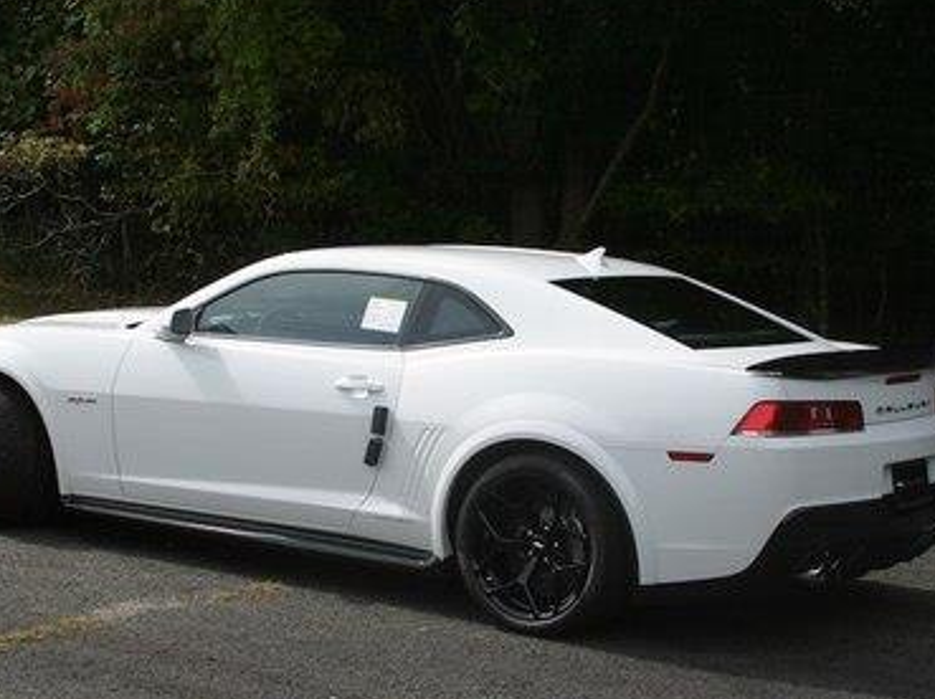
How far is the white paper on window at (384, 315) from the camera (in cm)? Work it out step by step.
Endpoints: (363, 311), (404, 317)
Real size ≈ 17.2 cm
Size in pixels = √((404 − 363)² + (317 − 311)²) = 41 px
Focal length ≈ 1840 px
Depth = focal length × real size ÷ size in pixels = 1840 × 17.2 ÷ 41 = 771.9 cm
